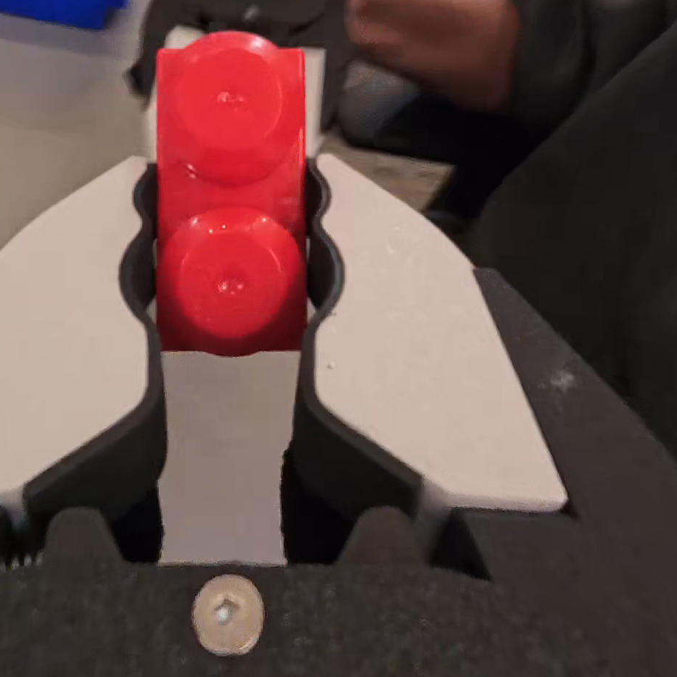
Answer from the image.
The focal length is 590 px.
<question>Who is nearer to the camera, the spot at 544,268 or the red two-stud block at 229,189?</question>
<answer>red two-stud block at 229,189</answer>
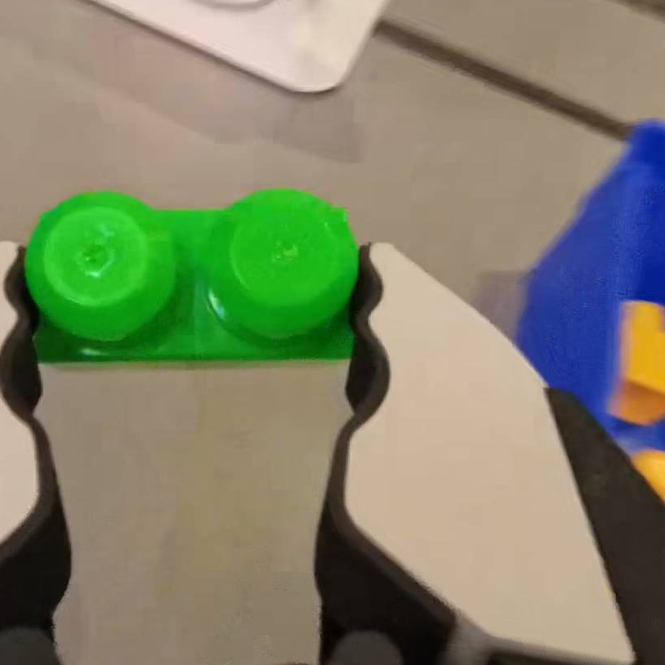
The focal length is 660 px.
<question>Who is nearer to the camera, the spot at 557,508 or the green two-stud block at 191,276?</question>
<answer>spot at 557,508</answer>
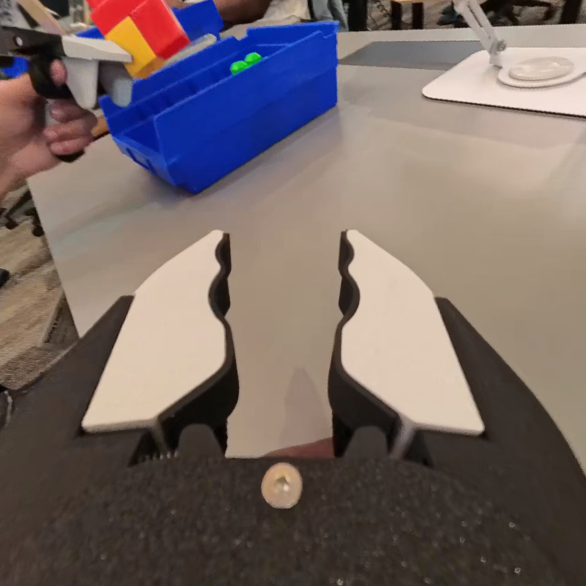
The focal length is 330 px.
<question>Who is nearer to the camera, the spot at 328,418 or the worktop at 446,206?</question>
<answer>spot at 328,418</answer>
